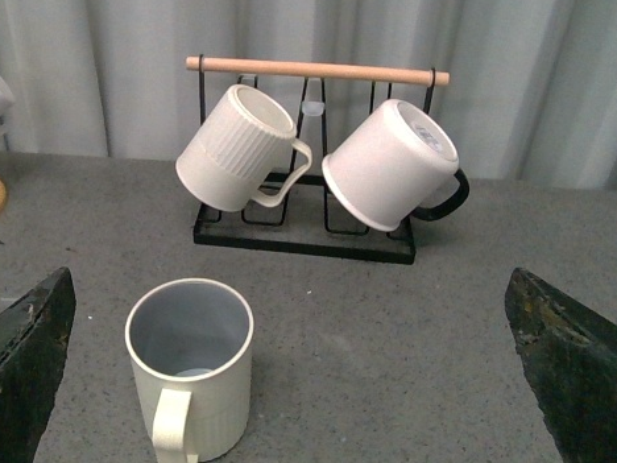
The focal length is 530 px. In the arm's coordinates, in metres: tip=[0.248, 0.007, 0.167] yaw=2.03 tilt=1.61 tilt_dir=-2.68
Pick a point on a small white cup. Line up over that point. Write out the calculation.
Small white cup: at (190, 327)
Going straight down, the gripper lands: below the image
Error right in the image ≈ -0.050 m
Error up in the image ≈ 0.210 m
Image right, in the arm's axes = (cos(yaw), sin(yaw)) = (cos(2.03), sin(2.03)) = (-0.443, 0.896)
Image up, in the arm's axes = (-sin(yaw), cos(yaw)) = (-0.896, -0.443)
Move = error right × image right + error up × image up = -0.050 × (-0.443, 0.896) + 0.210 × (-0.896, -0.443) = (-0.166, -0.138) m
Goal = tip + move = (0.248, 0.007) + (-0.166, -0.138) = (0.082, -0.131) m
Distance to move = √((-0.166)² + (-0.138)²) = 0.216 m
Lined up before the move (within 0.02 m)? 0.216 ≥ 0.02, so no
